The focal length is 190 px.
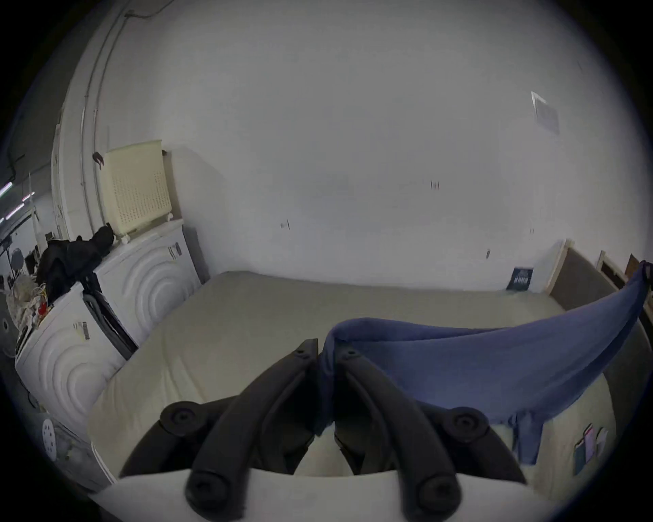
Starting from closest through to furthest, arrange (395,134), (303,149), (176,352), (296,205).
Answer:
1. (176,352)
2. (395,134)
3. (303,149)
4. (296,205)

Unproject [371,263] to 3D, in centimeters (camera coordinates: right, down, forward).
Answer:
(20.1, 0.9, 85.5)

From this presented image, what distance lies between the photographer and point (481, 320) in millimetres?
583

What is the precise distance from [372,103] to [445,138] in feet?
1.000

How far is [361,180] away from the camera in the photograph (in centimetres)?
70.3

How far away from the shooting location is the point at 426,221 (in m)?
0.716

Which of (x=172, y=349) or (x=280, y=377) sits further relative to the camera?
(x=172, y=349)

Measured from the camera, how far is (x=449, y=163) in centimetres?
58.7

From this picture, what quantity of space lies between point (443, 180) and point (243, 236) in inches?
37.79

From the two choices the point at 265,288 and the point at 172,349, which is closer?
the point at 172,349

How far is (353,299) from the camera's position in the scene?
2.553ft

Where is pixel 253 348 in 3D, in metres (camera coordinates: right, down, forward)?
(-0.236, 0.278, 0.554)

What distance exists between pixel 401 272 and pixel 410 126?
0.624 meters

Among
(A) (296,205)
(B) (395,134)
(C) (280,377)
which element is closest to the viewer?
(C) (280,377)

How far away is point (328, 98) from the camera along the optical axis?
0.566m

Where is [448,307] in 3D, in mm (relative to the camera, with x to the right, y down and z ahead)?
(502, 188, 682)

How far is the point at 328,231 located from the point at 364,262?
8.43 inches

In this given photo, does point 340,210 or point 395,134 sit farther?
point 340,210

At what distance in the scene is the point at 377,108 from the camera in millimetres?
554

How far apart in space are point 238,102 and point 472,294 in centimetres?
139.7

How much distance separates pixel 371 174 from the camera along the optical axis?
68.2 centimetres

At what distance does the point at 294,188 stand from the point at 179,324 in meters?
0.751

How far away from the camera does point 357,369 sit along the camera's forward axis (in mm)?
80
